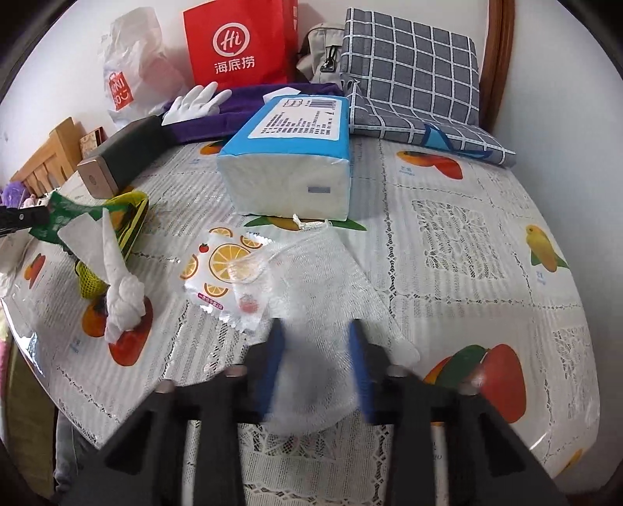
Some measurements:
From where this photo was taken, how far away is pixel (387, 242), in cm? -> Roughly 16.5 cm.
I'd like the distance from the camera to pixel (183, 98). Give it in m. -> The depth is 0.318 m.
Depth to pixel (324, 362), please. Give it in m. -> Maybe 0.117 m.
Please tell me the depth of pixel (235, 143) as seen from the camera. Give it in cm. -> Close to 14.6 cm.
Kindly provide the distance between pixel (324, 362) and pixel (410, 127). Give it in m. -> I'd say 0.287 m.
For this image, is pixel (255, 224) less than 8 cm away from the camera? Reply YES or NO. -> NO.
